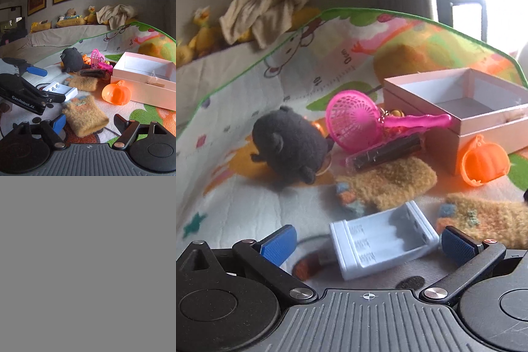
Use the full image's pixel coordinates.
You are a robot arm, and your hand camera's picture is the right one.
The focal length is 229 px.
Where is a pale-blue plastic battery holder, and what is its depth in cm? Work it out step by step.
Location: (382, 240)
Edge pixels: (334, 253), (432, 226)
Size in pixels = sqrt((432 - 334)^2 + (253 - 226)^2) = 102 px
Physical size ≈ 7.4 cm
Distance = focal length * physical size / size in pixels = 229 * 7.4 / 102 = 16.6 cm
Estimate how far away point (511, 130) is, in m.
0.241
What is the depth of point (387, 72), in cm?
49.7
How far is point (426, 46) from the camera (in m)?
0.462
